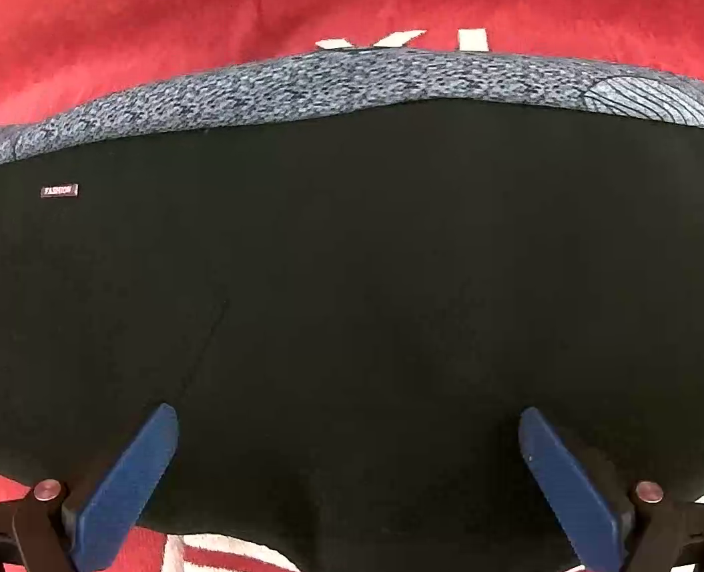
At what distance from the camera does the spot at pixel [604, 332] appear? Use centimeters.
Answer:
~11.5 centimeters
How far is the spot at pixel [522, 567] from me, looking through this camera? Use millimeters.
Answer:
~98 millimeters
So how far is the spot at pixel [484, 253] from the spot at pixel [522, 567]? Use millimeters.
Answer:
~104 millimeters
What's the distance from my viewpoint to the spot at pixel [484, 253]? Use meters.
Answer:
~0.129 meters
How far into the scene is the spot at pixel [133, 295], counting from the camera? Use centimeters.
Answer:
~14.6 centimeters
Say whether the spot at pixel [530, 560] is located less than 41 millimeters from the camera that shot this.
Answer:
No
